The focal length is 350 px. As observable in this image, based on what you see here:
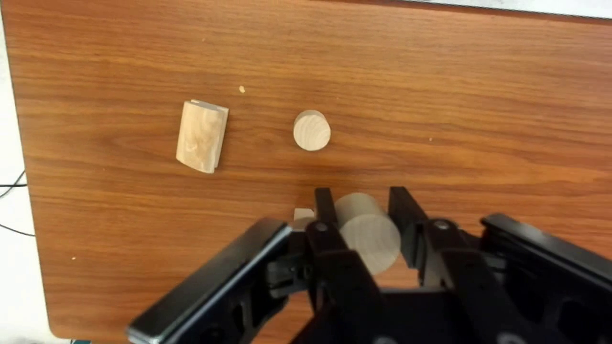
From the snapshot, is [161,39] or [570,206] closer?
[161,39]

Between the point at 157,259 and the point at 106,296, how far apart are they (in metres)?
0.072

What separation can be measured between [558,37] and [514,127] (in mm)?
77

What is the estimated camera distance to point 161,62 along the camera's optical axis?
0.290m

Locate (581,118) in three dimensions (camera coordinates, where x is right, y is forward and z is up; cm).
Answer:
(24.0, 30.6, 4.8)

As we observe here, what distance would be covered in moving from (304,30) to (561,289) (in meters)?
0.247

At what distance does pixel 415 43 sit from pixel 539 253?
0.220 m

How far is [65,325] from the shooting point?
0.370 metres

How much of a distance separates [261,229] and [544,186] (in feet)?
1.027

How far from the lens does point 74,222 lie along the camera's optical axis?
33.4 cm

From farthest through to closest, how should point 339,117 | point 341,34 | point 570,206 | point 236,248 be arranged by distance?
1. point 570,206
2. point 339,117
3. point 341,34
4. point 236,248

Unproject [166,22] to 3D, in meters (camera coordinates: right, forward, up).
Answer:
(-0.112, 0.281, 0.121)

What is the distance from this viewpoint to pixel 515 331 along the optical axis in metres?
0.073

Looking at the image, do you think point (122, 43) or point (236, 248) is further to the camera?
point (122, 43)

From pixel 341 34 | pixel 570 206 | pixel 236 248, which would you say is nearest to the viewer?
pixel 236 248

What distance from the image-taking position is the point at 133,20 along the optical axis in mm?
280

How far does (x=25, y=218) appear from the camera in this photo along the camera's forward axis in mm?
1158

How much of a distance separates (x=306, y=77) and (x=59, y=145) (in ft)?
0.744

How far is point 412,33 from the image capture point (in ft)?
0.932

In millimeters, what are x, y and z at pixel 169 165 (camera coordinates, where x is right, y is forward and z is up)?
(-124, 317, 7)

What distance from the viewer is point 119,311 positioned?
0.365 metres

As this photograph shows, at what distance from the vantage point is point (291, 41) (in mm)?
285

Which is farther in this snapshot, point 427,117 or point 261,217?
point 261,217
